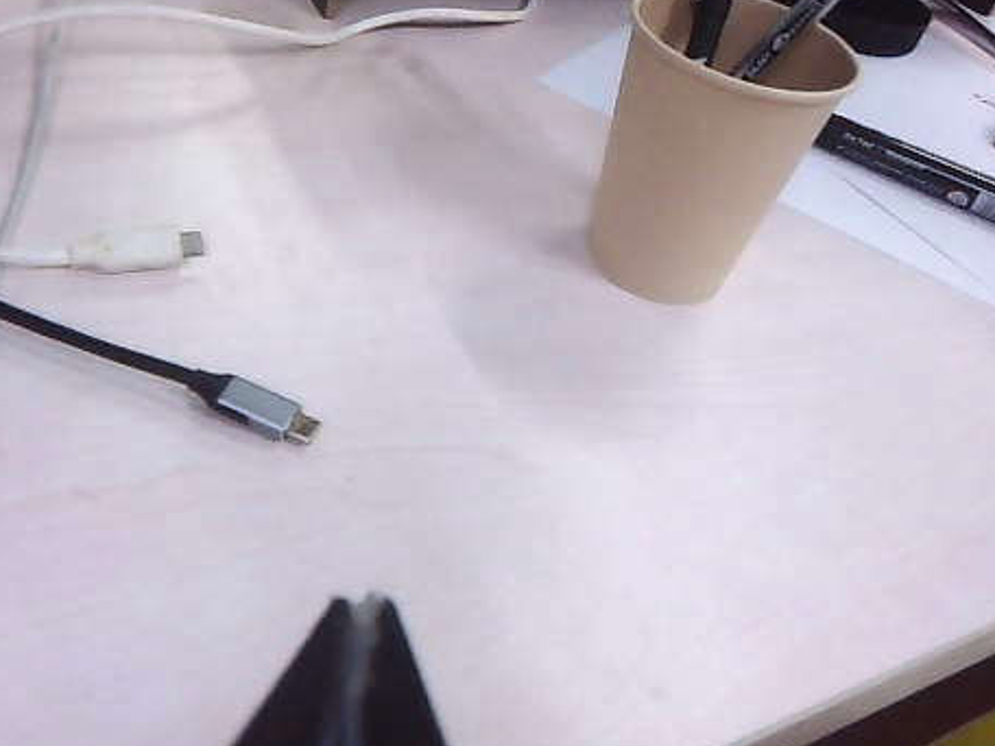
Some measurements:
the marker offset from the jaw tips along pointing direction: 13.6 inches
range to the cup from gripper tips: 9.4 inches
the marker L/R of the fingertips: Right
